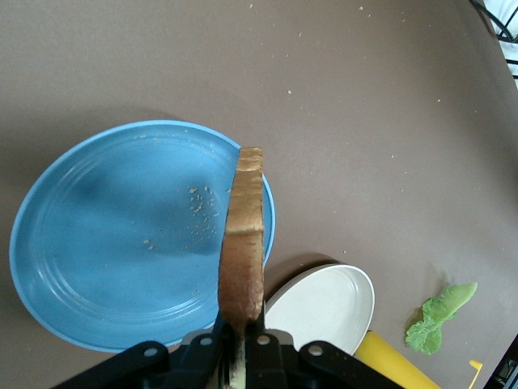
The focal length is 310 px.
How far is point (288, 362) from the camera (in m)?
0.111
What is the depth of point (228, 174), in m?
0.275
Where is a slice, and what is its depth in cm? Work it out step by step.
Position in the image: (241, 285)
Edges: (223, 240), (262, 240)
Size in the image = 262 - 223 = 39 px
True size ≈ 1.6 cm
Depth = focal length × true size / size in the image = 310 × 1.6 / 39 = 12.7 cm
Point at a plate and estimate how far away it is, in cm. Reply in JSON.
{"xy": [119, 226], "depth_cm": 24.9}
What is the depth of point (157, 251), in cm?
27.1
